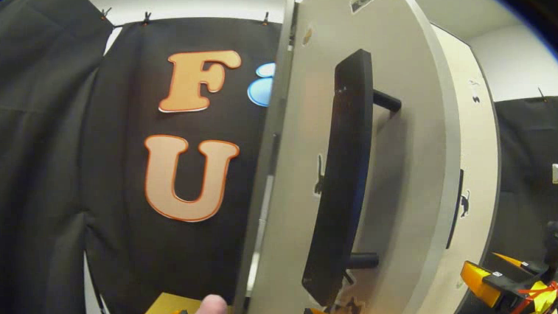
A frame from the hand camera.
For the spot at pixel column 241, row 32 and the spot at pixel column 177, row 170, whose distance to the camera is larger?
I'd go with the spot at pixel column 241, row 32.
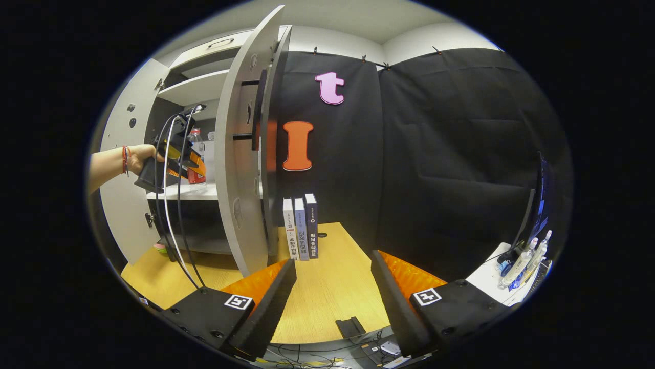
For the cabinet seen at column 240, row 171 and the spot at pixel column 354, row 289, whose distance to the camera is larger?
I'd go with the spot at pixel column 354, row 289.
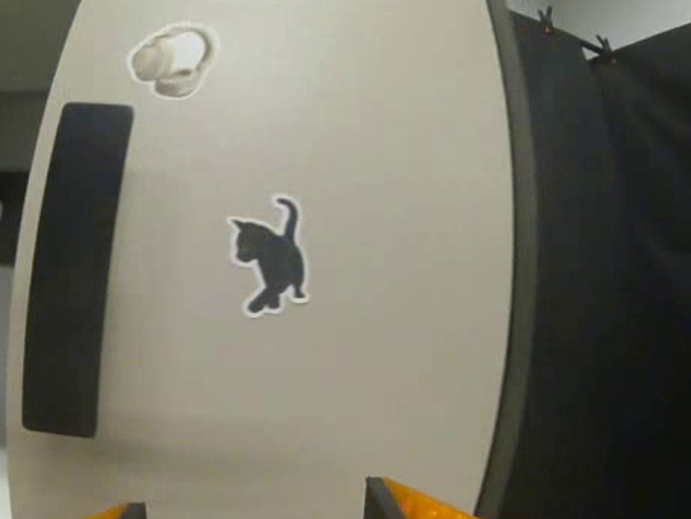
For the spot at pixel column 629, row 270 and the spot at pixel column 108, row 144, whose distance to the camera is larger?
I'd go with the spot at pixel column 629, row 270.
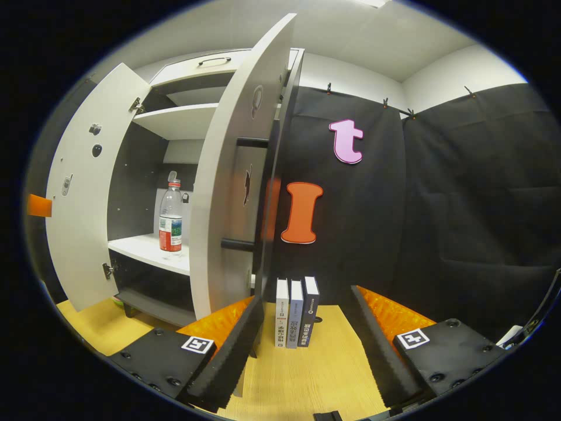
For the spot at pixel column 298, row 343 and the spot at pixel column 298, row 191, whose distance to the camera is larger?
I'd go with the spot at pixel column 298, row 191.
